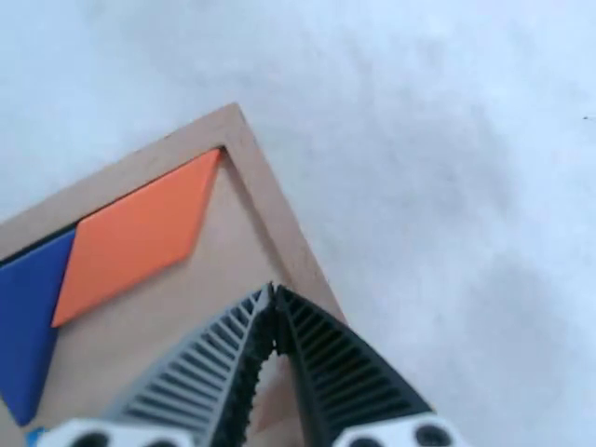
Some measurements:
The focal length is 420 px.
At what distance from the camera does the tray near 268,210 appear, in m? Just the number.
0.127
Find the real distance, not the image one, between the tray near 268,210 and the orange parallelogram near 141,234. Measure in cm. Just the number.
3.8
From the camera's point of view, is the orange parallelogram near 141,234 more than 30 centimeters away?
Nope
